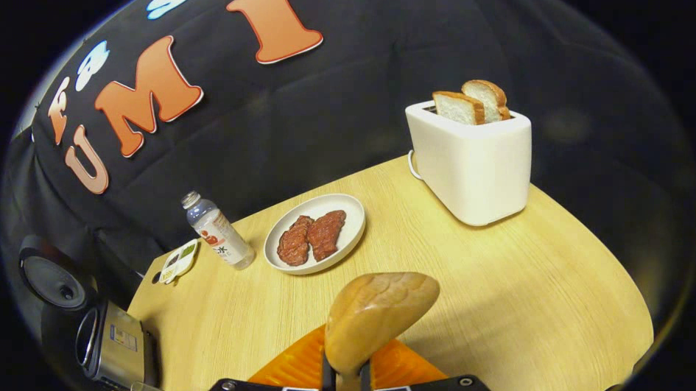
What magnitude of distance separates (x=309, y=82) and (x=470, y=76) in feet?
1.40

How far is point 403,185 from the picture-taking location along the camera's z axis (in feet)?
1.58

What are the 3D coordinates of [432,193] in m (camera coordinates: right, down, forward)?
(0.158, -0.007, 0.423)

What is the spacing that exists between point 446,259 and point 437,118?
0.695 feet

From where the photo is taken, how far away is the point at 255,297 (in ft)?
1.13

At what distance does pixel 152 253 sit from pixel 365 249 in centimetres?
85.9

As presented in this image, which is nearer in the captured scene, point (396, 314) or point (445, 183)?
point (396, 314)

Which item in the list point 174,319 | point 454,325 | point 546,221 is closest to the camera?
point 454,325

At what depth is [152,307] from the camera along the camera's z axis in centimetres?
41.6

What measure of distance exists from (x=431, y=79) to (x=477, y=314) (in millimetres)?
589

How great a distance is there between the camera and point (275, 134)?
1.842 feet

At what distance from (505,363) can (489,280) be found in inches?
4.67

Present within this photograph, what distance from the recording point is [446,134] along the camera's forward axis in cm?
25.8

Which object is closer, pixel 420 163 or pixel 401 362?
pixel 401 362

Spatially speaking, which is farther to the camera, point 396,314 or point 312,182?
point 312,182

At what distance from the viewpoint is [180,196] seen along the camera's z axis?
0.61m

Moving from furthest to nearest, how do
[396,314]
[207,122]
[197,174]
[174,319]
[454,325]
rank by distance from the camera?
[197,174] → [207,122] → [174,319] → [454,325] → [396,314]

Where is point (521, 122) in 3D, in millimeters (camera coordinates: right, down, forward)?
(205, -106, 213)

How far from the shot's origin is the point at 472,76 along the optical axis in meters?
0.51

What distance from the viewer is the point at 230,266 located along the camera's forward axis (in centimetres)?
42.3

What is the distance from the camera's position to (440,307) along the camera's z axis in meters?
0.23

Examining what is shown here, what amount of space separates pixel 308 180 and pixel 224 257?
0.33 meters

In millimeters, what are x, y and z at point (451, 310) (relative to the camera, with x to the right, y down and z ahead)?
(118, 142, 217)
